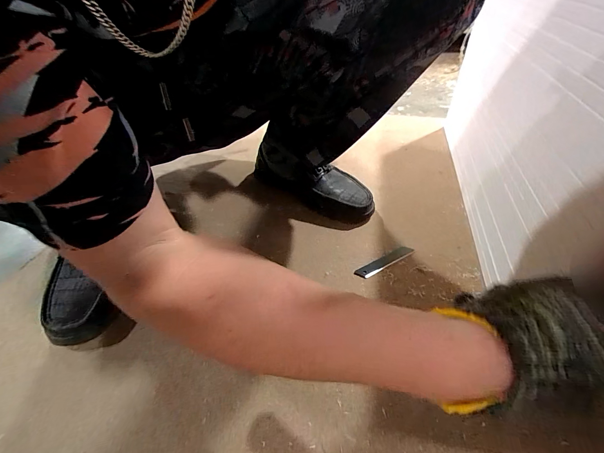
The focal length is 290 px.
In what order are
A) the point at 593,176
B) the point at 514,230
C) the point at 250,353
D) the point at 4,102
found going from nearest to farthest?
the point at 4,102, the point at 250,353, the point at 593,176, the point at 514,230

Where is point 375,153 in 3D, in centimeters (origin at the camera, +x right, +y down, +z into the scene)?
(16.5, -16.8, 66.9)

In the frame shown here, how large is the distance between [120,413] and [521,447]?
1.237 ft

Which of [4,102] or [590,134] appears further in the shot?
[590,134]

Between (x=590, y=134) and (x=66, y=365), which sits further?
(x=66, y=365)

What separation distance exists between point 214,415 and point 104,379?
0.131 meters

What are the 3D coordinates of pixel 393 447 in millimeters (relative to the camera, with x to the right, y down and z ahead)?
(82, 200, 273)

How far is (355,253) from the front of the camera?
1.479 feet

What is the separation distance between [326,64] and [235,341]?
23.4 cm

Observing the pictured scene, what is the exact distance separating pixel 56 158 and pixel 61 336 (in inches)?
10.84

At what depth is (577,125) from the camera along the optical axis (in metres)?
0.272

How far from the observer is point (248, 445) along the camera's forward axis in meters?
0.270

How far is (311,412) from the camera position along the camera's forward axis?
292mm

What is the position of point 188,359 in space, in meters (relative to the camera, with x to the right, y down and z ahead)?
(-0.129, 0.151, 0.328)

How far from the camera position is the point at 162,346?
0.335m

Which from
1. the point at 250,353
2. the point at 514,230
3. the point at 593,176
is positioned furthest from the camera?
the point at 514,230

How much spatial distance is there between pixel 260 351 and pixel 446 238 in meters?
0.398

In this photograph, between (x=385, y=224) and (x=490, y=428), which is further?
(x=385, y=224)

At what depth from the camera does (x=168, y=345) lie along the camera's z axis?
0.337 m

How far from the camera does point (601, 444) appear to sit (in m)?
0.276

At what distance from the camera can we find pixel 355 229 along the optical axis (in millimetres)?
488

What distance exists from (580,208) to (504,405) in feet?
0.640

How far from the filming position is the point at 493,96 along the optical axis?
0.463 metres
